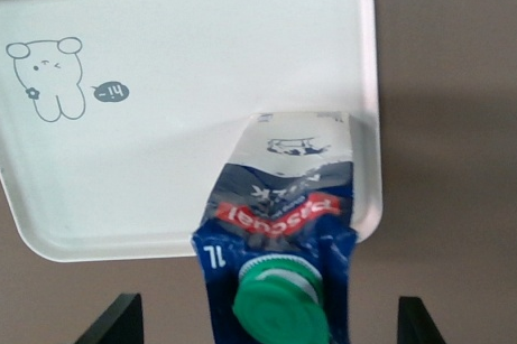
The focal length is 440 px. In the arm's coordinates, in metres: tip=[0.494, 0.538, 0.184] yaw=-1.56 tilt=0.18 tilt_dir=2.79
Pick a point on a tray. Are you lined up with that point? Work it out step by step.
Tray: pixel (117, 89)
Spot straight below the gripper: (274, 307)
Offset right in the picture ≈ -0.142 m
Offset up in the picture ≈ 0.056 m
Picture right, in the arm's axes = (cos(yaw), sin(yaw)) = (cos(-1.56), sin(-1.56)) = (0.011, -1.000)
Picture up, in the arm's axes = (-sin(yaw), cos(yaw)) = (1.000, 0.011)
Move = offset right × picture right + offset up × picture up = -0.142 × (0.011, -1.000) + 0.056 × (1.000, 0.011) = (0.054, 0.143) m
Target = tip + move = (0.494, 0.538) + (0.054, 0.143) = (0.548, 0.681) m
Length of the move = √(0.054² + 0.143²) = 0.153 m
Lined up (within 0.02 m)? 0.153 ≥ 0.02, so no
